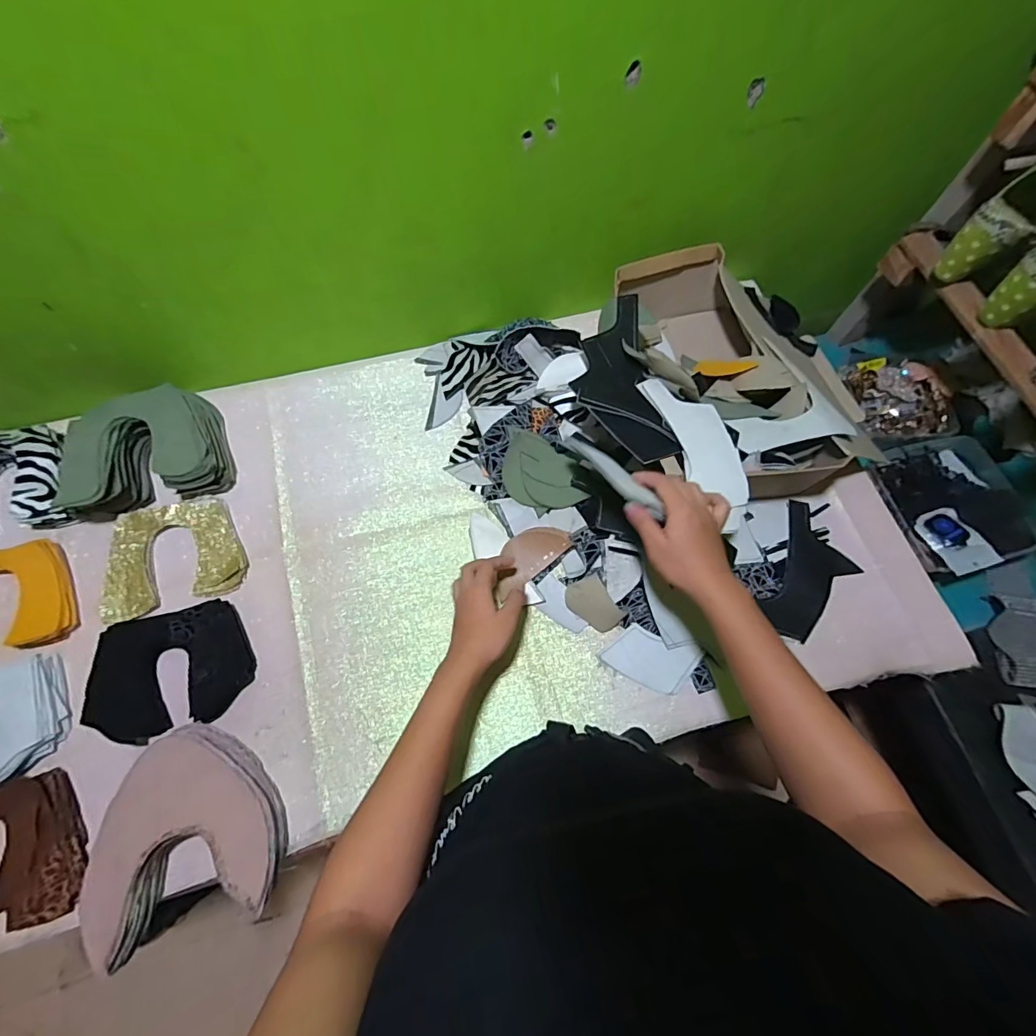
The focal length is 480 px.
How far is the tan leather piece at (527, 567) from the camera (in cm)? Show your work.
Opposite edges: (495, 597), (566, 532)
Actual size ~ 11.9 cm
Size in the image = sqrt((566 - 495)**2 + (597 - 532)**2) = 96 px
Depth = focal length * actual size / size in the image = 480 * 11.9 / 96 = 59.5 cm
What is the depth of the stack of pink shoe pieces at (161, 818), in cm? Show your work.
Opposite edges: (235, 737), (94, 972)
Actual size ~ 26.9 cm
Size in the image = sqrt((235 - 94)**2 + (972 - 737)**2) = 274 px
Depth = focal length * actual size / size in the image = 480 * 26.9 / 274 = 47.1 cm
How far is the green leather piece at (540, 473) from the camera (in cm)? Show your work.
Opposite edges: (510, 435), (588, 496)
Actual size ~ 12.7 cm
Size in the image = sqrt((588 - 510)**2 + (496 - 435)**2) = 99 px
Depth = focal length * actual size / size in the image = 480 * 12.7 / 99 = 61.6 cm
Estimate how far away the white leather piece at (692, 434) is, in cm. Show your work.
Opposite edges: (671, 391), (734, 511)
Actual size ~ 15.1 cm
Size in the image = sqrt((734 - 671)**2 + (511 - 391)**2) = 136 px
Depth = focal length * actual size / size in the image = 480 * 15.1 / 136 = 53.3 cm
